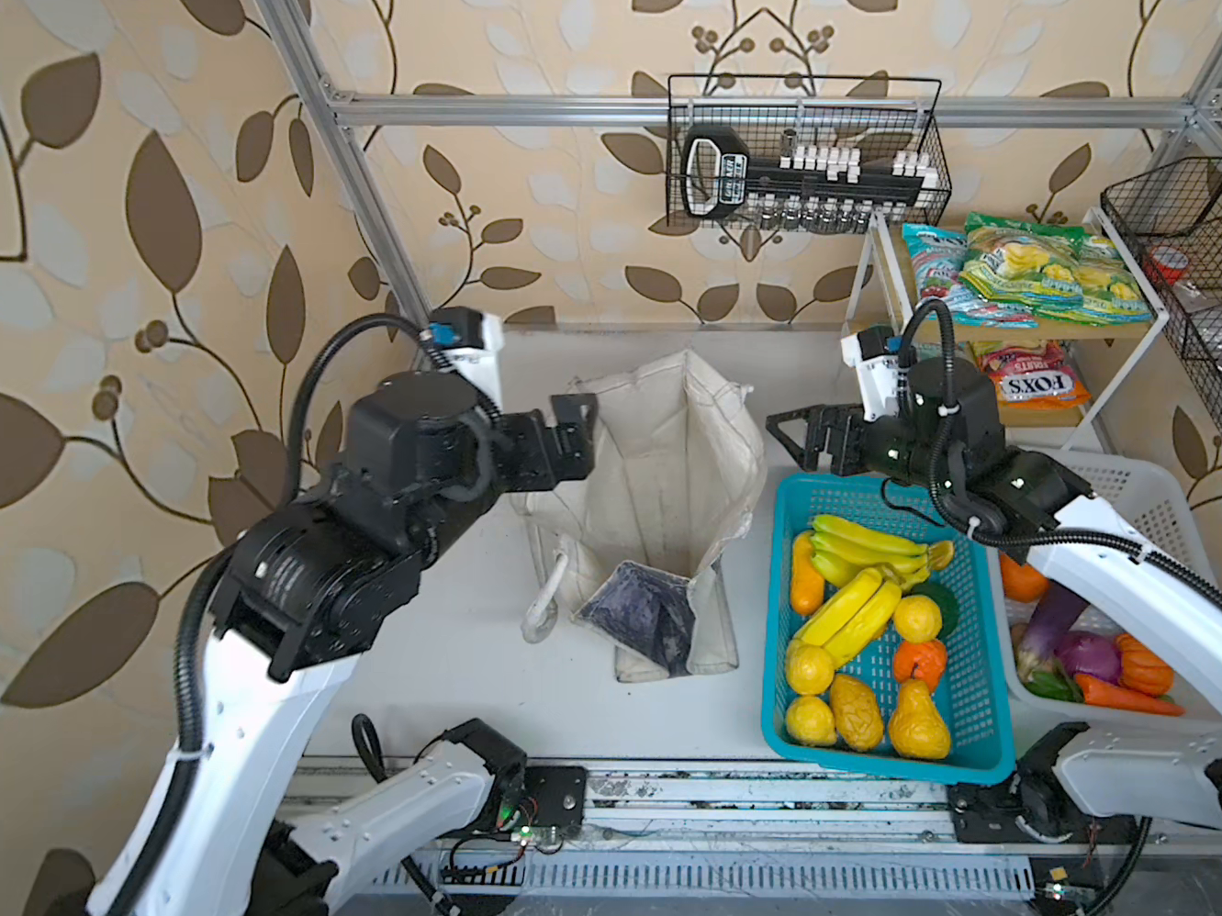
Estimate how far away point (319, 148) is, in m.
0.957
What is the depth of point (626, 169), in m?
1.020
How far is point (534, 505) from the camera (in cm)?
79.6
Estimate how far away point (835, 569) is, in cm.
87.1
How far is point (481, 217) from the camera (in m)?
1.089
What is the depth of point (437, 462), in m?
0.397
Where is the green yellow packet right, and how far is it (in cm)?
(1111, 292), 76.2 cm
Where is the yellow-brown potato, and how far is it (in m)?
(856, 701), 0.779 m
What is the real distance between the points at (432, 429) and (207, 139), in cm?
60.8
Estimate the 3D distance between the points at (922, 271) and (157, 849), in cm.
78.8
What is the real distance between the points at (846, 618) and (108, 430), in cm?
77.7
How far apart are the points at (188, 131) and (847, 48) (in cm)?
77.6
